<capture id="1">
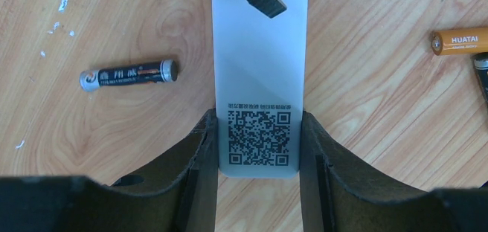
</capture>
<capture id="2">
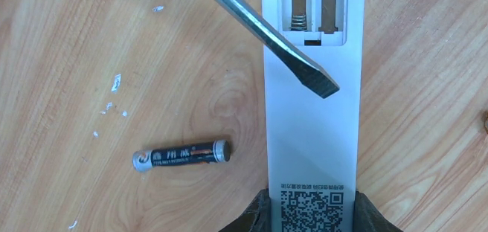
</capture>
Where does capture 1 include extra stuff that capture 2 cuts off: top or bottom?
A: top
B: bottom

B

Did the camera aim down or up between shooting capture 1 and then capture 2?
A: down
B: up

B

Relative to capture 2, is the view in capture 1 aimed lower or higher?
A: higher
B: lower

B

